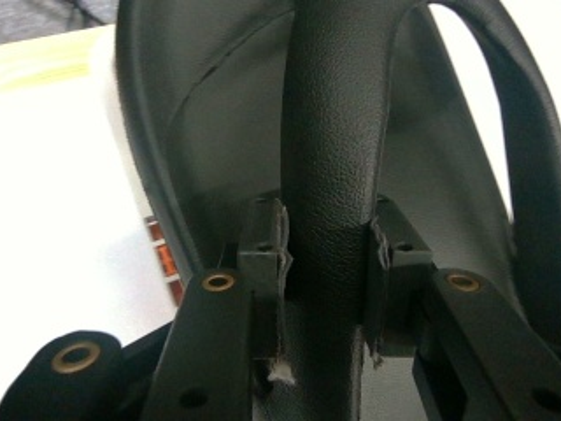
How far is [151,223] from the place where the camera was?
31.7cm

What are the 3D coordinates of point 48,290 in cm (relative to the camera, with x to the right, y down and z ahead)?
(-18.0, 6.2, 29.4)

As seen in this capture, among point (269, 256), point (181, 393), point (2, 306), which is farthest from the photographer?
point (2, 306)

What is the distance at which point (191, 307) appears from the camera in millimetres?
67

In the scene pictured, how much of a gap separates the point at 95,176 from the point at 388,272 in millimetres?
299

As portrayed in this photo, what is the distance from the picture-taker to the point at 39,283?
0.293 metres

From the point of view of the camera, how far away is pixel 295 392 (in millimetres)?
95

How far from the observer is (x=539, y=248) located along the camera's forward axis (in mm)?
193

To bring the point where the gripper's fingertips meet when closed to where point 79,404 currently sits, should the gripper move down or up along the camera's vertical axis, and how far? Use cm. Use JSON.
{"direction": "down", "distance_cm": 1.9}

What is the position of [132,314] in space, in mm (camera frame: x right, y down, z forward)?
(-117, 83, 301)

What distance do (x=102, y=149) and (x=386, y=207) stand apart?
29.1 cm

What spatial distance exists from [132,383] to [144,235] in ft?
0.866

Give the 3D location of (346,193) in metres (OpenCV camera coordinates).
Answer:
(0.016, -0.004, 0.090)

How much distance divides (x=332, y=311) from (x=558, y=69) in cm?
49.7

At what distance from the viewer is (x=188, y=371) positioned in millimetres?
53

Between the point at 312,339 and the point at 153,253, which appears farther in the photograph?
the point at 153,253

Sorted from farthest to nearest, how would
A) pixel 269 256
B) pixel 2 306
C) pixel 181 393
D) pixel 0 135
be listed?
pixel 0 135 > pixel 2 306 > pixel 269 256 > pixel 181 393

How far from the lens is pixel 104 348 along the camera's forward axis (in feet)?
0.204

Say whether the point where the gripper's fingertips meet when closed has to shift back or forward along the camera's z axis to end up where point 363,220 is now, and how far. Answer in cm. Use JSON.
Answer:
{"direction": "back", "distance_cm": 2.3}

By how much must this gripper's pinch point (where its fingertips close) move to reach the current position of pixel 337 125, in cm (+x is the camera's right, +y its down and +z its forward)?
(0.3, -2.7, -2.4)

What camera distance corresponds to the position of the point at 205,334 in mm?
61

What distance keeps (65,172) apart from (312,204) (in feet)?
0.954

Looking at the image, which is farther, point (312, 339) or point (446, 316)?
point (312, 339)

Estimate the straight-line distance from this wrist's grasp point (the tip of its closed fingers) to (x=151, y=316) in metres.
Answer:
0.233

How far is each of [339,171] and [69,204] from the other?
0.287 meters

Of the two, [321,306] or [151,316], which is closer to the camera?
[321,306]

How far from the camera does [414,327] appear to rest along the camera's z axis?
0.081 meters
